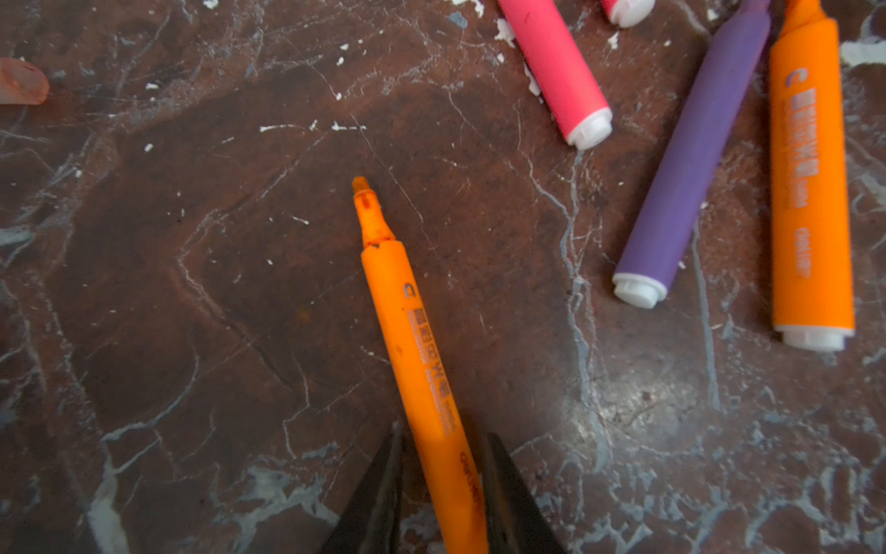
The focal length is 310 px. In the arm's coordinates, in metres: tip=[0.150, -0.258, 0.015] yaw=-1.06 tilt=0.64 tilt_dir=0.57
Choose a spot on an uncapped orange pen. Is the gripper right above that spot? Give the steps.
Uncapped orange pen: pixel (416, 346)
Spot straight below the gripper: (438, 455)
Error right in the image ≈ -0.006 m
Error up in the image ≈ 0.030 m
Image right, in the arm's axes = (cos(yaw), sin(yaw)) = (cos(-1.06), sin(-1.06)) = (0.489, -0.872)
Image up, in the arm's axes = (-sin(yaw), cos(yaw)) = (0.872, 0.489)
Move = error right * image right + error up * image up = -0.006 * (0.489, -0.872) + 0.030 * (0.872, 0.489) = (0.023, 0.020) m
Goal = tip + move = (0.150, -0.258) + (0.023, 0.020) = (0.173, -0.238) m
Length of the move = sqrt(0.023^2 + 0.020^2) = 0.030 m
Lined up (within 0.02 m)? 0.030 >= 0.02, so no
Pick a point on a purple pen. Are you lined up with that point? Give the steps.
Purple pen: pixel (695, 167)
Spot straight below the gripper: (438, 455)
Error right in the image ≈ 0.082 m
Error up in the image ≈ 0.081 m
Image right, in the arm's axes = (cos(yaw), sin(yaw)) = (cos(-1.06), sin(-1.06)) = (0.489, -0.872)
Image up, in the arm's axes = (-sin(yaw), cos(yaw)) = (0.872, 0.489)
Move = error right * image right + error up * image up = 0.082 * (0.489, -0.872) + 0.081 * (0.872, 0.489) = (0.111, -0.032) m
Goal = tip + move = (0.150, -0.258) + (0.111, -0.032) = (0.261, -0.290) m
Length of the move = sqrt(0.111^2 + (-0.032)^2) = 0.116 m
Lined up (within 0.02 m)? 0.116 >= 0.02, so no
